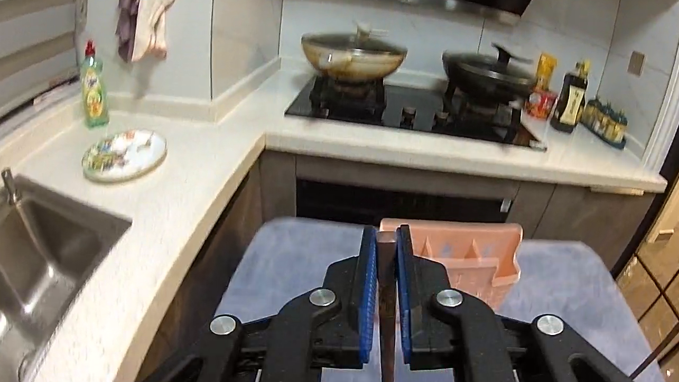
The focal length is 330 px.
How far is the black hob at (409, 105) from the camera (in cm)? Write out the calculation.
True size ≈ 70.6 cm
Endpoints: (301, 91), (520, 121)
Apparent size = √((520 − 301)² + (121 − 91)²) = 221 px
Depth = focal length × true size / apparent size = 330 × 70.6 / 221 = 105.4 cm
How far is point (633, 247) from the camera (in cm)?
100.4
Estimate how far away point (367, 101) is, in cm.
97.6
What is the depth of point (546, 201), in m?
0.856
